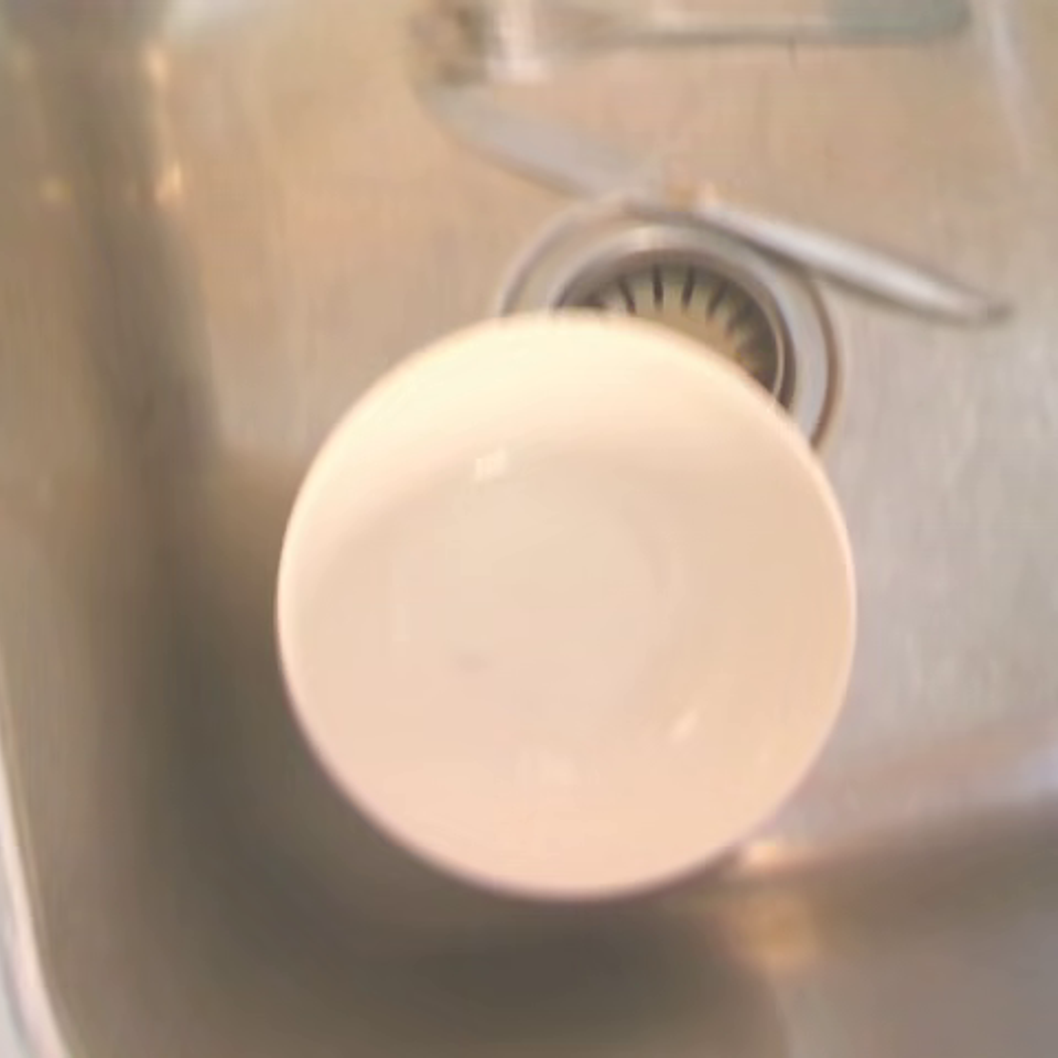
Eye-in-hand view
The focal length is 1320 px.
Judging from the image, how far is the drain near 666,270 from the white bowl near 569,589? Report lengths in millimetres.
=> 130 mm
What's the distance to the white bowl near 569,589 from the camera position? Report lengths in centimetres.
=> 36.9 cm
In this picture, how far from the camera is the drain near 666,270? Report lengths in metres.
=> 0.440 m
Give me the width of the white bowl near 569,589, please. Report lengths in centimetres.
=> 15.2 cm
